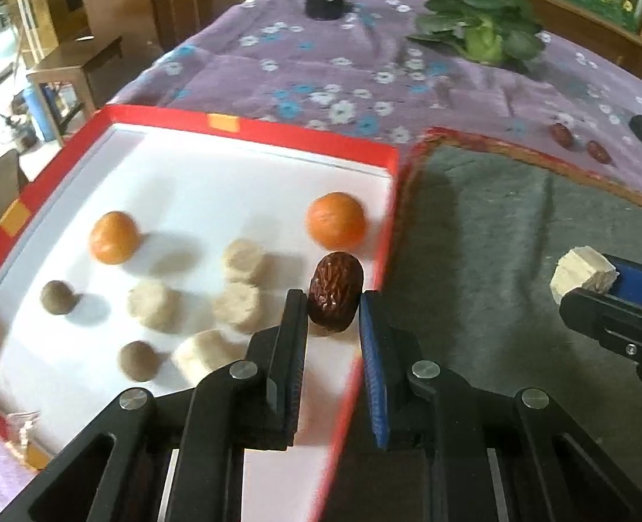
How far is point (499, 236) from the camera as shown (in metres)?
0.230

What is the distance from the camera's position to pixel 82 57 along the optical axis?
93.3 centimetres

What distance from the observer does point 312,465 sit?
0.494 feet

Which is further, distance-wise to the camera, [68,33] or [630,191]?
[68,33]

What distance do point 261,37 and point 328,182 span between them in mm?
275

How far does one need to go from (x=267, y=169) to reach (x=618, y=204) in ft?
1.045

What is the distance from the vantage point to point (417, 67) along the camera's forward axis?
36.1 centimetres

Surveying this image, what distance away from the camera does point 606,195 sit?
0.256m

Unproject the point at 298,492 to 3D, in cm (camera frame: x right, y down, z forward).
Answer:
(-1.1, 10.8, 14.3)

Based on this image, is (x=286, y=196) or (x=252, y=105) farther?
(x=252, y=105)

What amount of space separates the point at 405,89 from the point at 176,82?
240 millimetres

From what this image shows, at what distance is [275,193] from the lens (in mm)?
241

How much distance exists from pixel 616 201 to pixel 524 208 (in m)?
0.124

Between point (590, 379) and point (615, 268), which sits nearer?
point (615, 268)

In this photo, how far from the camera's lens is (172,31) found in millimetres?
1175

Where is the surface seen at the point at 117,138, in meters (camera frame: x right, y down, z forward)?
(-0.181, -0.102, 0.270)

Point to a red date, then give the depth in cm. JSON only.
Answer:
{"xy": [336, 290], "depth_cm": 12.0}

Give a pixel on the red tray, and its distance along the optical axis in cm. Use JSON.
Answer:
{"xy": [271, 131], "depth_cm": 25.0}

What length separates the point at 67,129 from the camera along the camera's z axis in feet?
4.158
